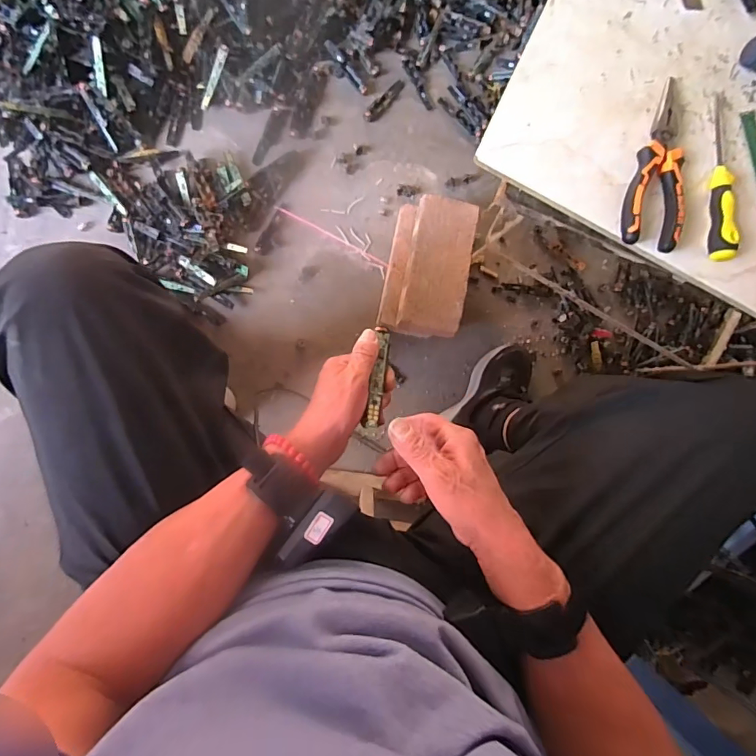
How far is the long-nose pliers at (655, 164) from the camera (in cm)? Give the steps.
Edge pixels: (671, 77), (631, 245)
Real size across the view: about 15.8 cm
Size in the image = sqrt((671 - 631)^2 + (245 - 77)^2) = 173 px
Focal length: about 460 px
Distance = focal length * real size / size in the image = 460 * 15.8 / 173 = 42.0 cm
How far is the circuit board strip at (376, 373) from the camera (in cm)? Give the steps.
Edge pixels: (385, 328), (369, 429)
Real size across the view: about 9.4 cm
Size in the image = sqrt((385 - 369)^2 + (429 - 328)^2) = 102 px
Distance = focal length * real size / size in the image = 460 * 9.4 / 102 = 42.4 cm
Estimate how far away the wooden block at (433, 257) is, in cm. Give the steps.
Edge pixels: (442, 196), (415, 336)
Real size across the view: about 25.5 cm
Size in the image = sqrt((442 - 415)^2 + (336 - 196)^2) = 143 px
Distance = focal length * real size / size in the image = 460 * 25.5 / 143 = 82.0 cm
